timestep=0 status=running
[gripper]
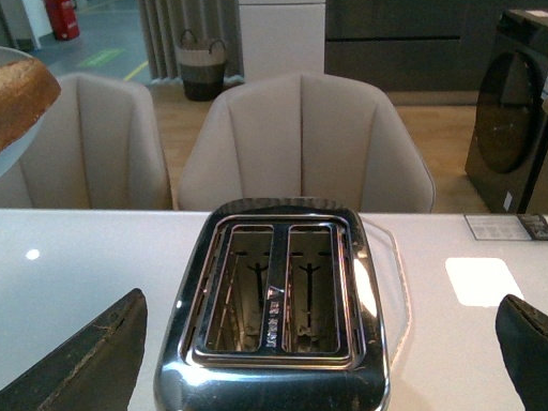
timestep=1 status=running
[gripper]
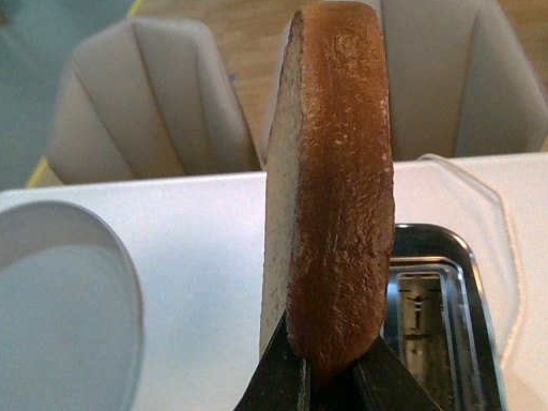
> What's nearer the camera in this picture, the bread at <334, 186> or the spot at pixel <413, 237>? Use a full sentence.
Comparing the bread at <334, 186> with the spot at pixel <413, 237>, the nearer to the camera is the bread at <334, 186>.
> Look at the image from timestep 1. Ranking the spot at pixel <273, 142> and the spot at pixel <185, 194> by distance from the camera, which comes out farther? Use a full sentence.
Of the spot at pixel <273, 142> and the spot at pixel <185, 194>, the one sitting further away is the spot at pixel <185, 194>.
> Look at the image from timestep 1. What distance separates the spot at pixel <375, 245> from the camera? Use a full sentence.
Measured from the camera, the spot at pixel <375, 245> is 7.8 centimeters away.
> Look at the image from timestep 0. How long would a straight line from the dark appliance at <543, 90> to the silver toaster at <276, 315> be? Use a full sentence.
The dark appliance at <543, 90> and the silver toaster at <276, 315> are 173.9 centimeters apart.
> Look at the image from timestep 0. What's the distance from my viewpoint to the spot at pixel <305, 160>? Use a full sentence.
Along the camera's viewing axis, the spot at pixel <305, 160> is 92.8 centimeters out.
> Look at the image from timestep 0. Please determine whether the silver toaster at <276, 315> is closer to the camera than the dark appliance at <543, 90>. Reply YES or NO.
YES
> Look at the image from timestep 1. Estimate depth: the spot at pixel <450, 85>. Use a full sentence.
The z-distance from the camera to the spot at pixel <450, 85> is 76.3 centimeters.
